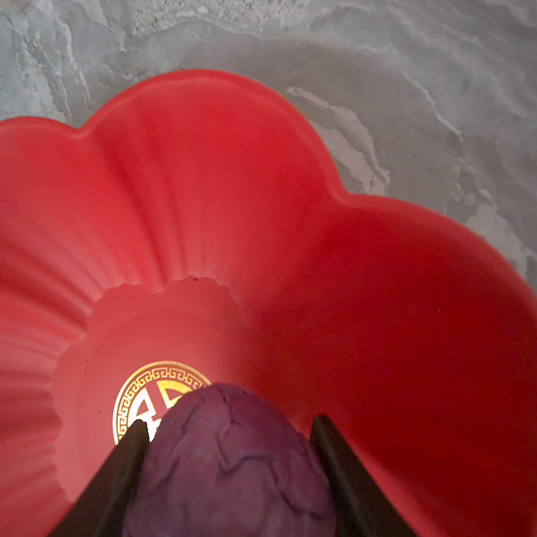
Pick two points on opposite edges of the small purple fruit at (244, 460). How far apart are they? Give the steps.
True size ≈ 4.4 cm
Edges: (144, 460), (317, 460)
Apparent size = 317 − 144 = 173 px
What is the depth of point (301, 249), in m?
0.104
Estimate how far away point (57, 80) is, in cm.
16.6
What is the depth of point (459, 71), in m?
0.119
